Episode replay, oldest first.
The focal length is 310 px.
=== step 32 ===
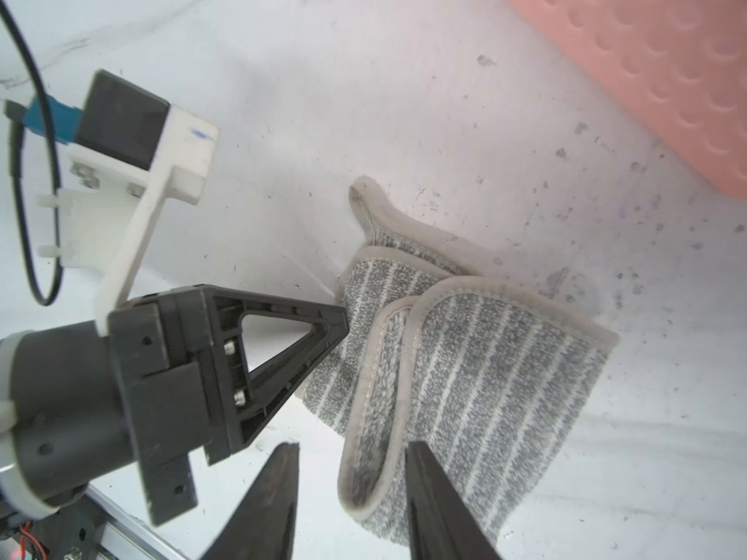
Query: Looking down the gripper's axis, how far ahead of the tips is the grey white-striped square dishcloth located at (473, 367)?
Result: about 2.3 inches
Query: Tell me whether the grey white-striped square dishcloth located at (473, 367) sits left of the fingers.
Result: no
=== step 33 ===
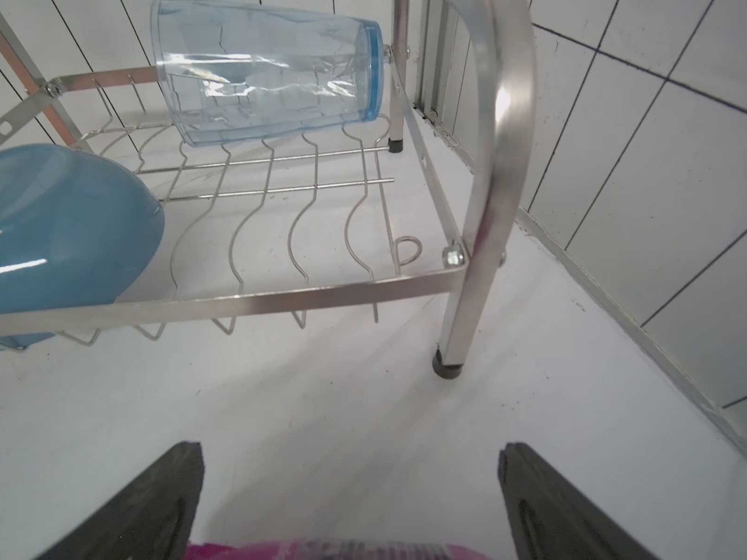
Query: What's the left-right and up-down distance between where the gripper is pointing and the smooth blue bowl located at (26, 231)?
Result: left by 5.7 inches and up by 1.7 inches
